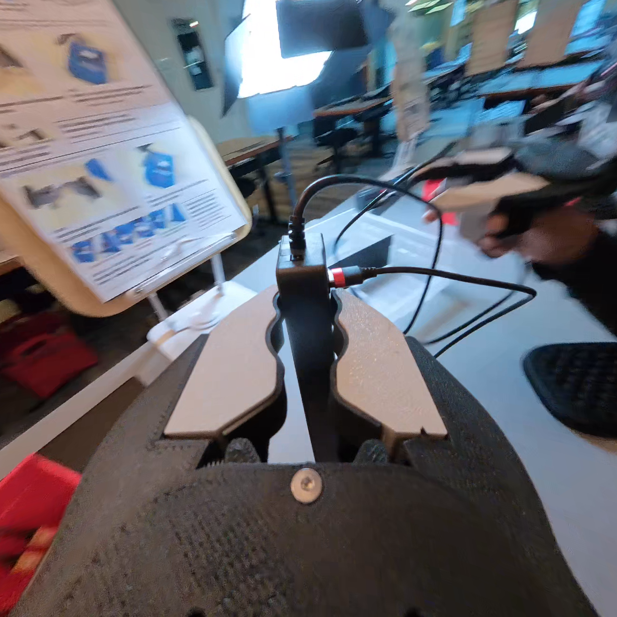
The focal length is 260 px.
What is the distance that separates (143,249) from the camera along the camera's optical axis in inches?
16.30

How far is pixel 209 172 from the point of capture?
1.584 feet

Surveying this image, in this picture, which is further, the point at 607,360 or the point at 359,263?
the point at 359,263

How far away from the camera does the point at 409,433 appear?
6.3cm

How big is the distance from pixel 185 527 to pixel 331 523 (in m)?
0.025

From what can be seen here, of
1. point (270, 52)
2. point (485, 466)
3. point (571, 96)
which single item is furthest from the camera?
point (571, 96)

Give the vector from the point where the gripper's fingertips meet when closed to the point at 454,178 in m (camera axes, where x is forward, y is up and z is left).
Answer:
(0.130, 0.129, -0.155)

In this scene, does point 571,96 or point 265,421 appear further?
point 571,96

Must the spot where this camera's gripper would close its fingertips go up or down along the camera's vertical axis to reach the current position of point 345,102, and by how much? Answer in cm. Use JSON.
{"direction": "up", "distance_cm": 257.2}

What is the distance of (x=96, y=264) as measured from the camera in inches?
14.80

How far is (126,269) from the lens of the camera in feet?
1.308

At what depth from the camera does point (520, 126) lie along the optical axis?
1105mm

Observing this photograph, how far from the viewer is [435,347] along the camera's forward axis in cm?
43.0

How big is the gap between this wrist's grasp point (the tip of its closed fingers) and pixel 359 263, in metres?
0.441

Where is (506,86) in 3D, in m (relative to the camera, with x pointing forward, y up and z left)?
(2.147, 1.840, -1.646)

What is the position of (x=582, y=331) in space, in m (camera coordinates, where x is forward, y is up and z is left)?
(0.407, -0.036, -0.431)

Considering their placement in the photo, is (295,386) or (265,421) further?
(295,386)

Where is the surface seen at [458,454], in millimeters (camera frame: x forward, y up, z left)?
(59, -33, -34)

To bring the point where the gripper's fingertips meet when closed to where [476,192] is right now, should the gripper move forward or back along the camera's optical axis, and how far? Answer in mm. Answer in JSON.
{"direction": "forward", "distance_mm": 78}

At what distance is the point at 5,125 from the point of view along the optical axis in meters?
0.320

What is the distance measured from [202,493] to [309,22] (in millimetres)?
613

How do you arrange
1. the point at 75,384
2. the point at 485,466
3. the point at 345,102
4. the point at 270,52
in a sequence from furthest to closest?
the point at 345,102
the point at 75,384
the point at 270,52
the point at 485,466

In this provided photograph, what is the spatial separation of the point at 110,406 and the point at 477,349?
622mm

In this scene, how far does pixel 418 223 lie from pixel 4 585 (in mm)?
994

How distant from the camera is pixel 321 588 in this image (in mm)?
38

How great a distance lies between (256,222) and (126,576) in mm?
2906

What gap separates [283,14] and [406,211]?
0.606 metres
